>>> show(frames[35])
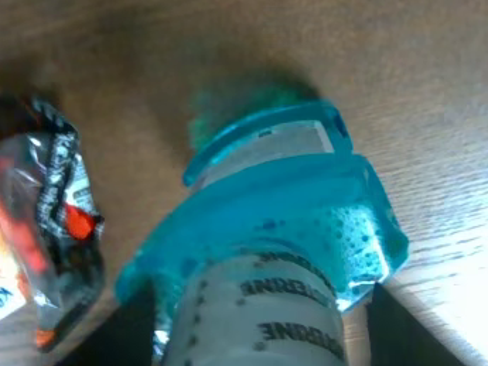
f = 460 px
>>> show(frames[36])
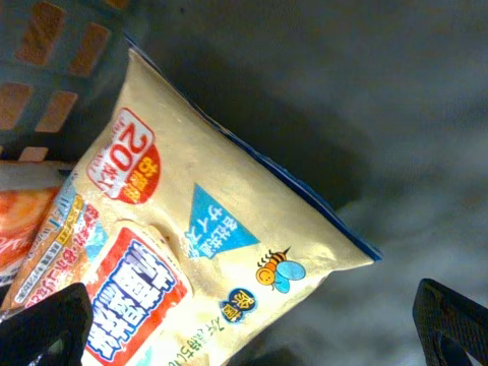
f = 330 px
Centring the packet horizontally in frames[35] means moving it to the right.
